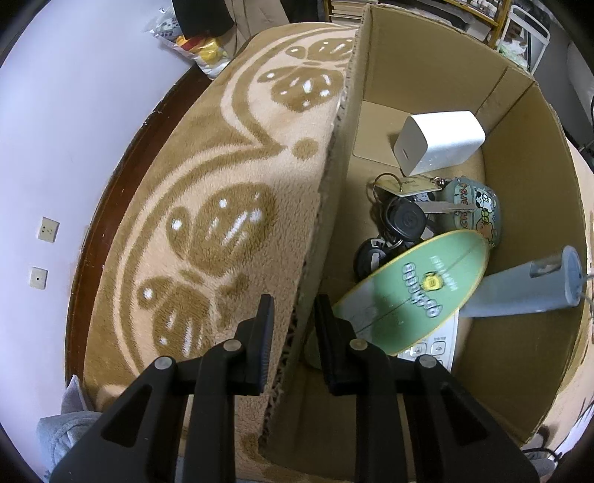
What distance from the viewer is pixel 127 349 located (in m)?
0.182

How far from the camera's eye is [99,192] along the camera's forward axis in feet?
2.249

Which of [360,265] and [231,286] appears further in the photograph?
[231,286]

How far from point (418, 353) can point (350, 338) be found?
0.085 m

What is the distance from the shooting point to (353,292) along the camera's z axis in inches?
5.39

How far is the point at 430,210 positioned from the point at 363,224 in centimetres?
5.1

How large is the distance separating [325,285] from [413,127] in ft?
0.410

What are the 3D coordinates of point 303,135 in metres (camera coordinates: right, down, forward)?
(0.009, -0.100, 0.198)

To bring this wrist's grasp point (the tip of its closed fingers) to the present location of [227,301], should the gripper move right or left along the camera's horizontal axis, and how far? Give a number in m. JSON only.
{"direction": "left", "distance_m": 0.052}

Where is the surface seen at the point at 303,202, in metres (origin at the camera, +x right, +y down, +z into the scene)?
(0.008, -0.032, 0.180)

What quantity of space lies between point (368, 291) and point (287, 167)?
0.406 feet

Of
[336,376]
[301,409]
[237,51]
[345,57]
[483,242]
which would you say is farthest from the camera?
[237,51]

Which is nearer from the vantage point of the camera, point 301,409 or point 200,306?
point 301,409

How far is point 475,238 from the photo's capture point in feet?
0.365

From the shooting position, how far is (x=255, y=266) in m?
0.175

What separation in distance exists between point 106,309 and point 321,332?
26.5 cm

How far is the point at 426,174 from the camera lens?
0.157 m

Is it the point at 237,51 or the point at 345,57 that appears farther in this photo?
the point at 237,51

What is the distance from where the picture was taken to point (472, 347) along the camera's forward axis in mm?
123

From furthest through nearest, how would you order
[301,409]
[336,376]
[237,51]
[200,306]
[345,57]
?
[237,51], [345,57], [200,306], [301,409], [336,376]

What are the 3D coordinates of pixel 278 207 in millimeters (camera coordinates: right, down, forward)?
(-12, -29, 183)

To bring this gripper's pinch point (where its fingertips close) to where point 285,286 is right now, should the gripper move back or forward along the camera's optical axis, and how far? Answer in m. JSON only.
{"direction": "forward", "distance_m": 0.036}

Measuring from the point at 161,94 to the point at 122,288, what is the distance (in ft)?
3.219

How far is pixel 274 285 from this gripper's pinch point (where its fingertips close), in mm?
40

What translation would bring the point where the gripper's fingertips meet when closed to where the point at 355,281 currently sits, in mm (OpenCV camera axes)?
(43, -8, 25)

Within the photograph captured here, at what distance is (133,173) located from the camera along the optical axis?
0.801 meters

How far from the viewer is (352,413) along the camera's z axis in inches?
5.24
